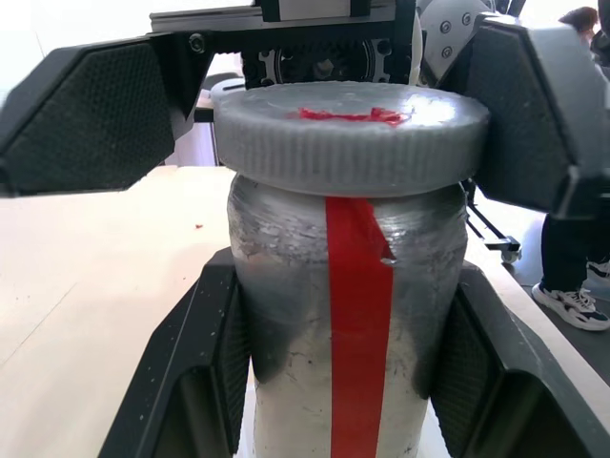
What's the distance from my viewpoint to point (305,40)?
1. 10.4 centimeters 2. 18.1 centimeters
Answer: 1. 10.4 centimeters
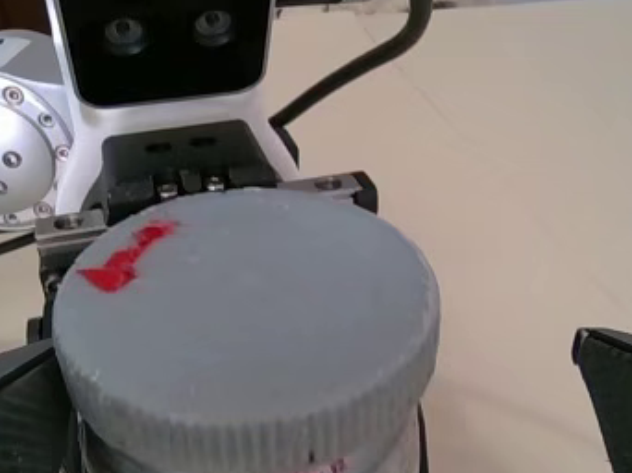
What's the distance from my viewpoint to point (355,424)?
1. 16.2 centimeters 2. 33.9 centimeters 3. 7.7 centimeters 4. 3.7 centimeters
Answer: 3. 7.7 centimeters
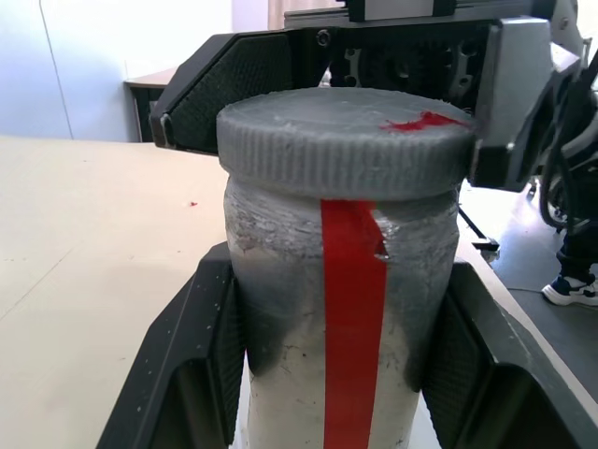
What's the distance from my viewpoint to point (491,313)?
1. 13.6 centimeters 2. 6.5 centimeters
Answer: 2. 6.5 centimeters
